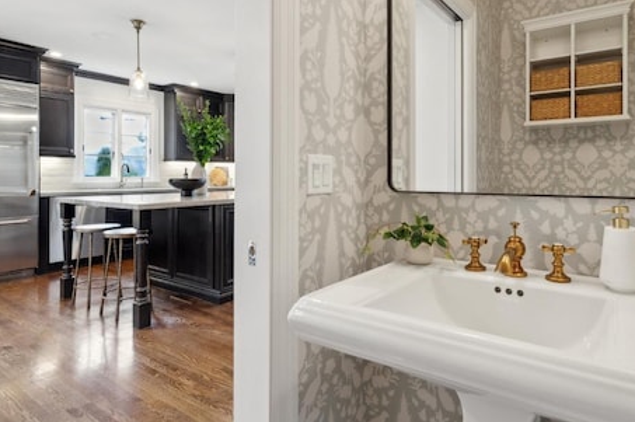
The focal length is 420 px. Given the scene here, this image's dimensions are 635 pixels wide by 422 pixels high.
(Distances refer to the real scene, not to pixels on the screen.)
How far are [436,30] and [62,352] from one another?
9.39 feet

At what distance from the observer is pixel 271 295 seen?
104 cm

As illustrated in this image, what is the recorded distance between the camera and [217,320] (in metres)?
3.32

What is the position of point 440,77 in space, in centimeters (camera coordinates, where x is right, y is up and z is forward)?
(40, 43, 128)

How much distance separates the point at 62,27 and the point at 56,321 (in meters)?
2.58

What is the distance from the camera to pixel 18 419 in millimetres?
2062

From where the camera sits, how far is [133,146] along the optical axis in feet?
20.1

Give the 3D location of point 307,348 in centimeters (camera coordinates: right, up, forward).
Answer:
(-2, -37, 117)

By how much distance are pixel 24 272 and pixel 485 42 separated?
518cm

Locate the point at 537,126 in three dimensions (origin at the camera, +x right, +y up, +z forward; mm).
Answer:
(615, 235, 1095)

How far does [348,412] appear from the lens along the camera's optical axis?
1.35 meters

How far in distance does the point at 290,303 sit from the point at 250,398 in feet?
0.86

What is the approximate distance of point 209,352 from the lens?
275 cm

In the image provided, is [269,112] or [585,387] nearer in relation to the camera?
[585,387]

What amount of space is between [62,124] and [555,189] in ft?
18.0

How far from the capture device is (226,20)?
3710 mm

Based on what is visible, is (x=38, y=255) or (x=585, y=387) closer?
(x=585, y=387)

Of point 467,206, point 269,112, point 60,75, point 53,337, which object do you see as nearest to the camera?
point 269,112

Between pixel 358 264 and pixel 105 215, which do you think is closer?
pixel 358 264

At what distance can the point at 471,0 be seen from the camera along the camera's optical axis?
118 cm

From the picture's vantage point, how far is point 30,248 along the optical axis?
466 centimetres

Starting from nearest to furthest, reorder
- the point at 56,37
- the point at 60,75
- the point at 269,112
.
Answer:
the point at 269,112 → the point at 56,37 → the point at 60,75

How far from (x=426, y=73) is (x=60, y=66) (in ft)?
16.8
